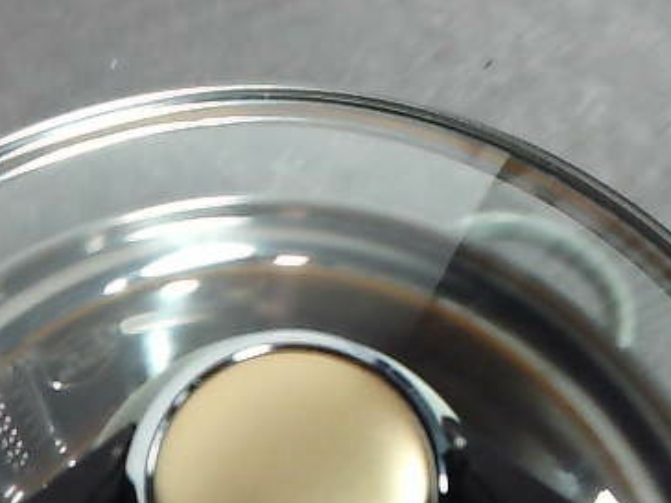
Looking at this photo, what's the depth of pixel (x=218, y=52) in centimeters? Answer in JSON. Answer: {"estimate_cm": 51.5}
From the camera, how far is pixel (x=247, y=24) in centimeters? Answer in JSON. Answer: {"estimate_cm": 53.4}
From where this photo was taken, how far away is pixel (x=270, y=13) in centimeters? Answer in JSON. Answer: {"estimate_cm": 54.3}
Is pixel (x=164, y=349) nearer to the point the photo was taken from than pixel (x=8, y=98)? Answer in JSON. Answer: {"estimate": true}
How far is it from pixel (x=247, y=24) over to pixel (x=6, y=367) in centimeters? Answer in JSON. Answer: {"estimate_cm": 38.6}
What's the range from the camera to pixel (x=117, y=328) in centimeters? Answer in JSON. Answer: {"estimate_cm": 19.8}
